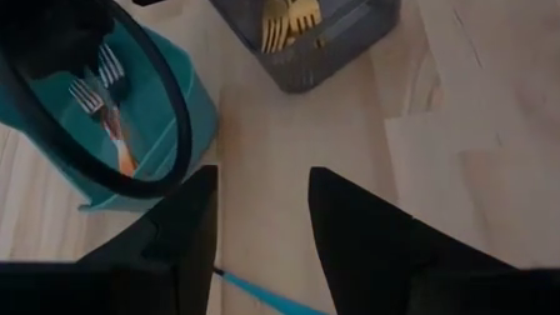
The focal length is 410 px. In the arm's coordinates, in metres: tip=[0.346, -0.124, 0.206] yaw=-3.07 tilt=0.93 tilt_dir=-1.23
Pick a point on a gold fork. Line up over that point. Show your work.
Gold fork: pixel (275, 9)
Where the gripper would land: (351, 292)
Error right in the image ≈ -0.030 m
Error up in the image ≈ 0.239 m
Image right, in the arm's axes = (cos(yaw), sin(yaw)) = (cos(-3.07), sin(-3.07)) = (-0.997, -0.072)
Image up, in the arm's axes = (-sin(yaw), cos(yaw)) = (0.072, -0.997)
Move = error right × image right + error up × image up = -0.030 × (-0.997, -0.072) + 0.239 × (0.072, -0.997) = (0.047, -0.236) m
Goal = tip + move = (0.346, -0.124) + (0.047, -0.236) = (0.393, -0.360) m
Length of the move = √(0.047² + (-0.236)²) = 0.241 m
Lined up already (within 0.02 m)? 0.241 ≥ 0.02, so no
